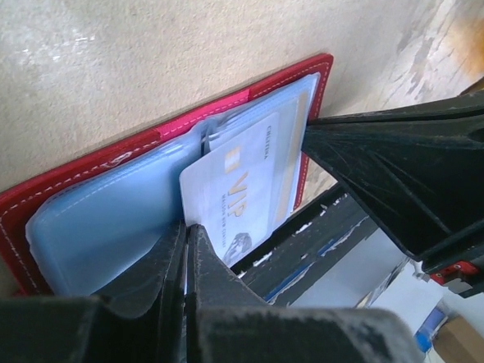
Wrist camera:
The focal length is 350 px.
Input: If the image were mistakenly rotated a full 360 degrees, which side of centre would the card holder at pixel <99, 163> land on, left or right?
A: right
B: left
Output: B: left
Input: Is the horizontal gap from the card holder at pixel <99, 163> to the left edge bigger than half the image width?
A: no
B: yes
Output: A: no
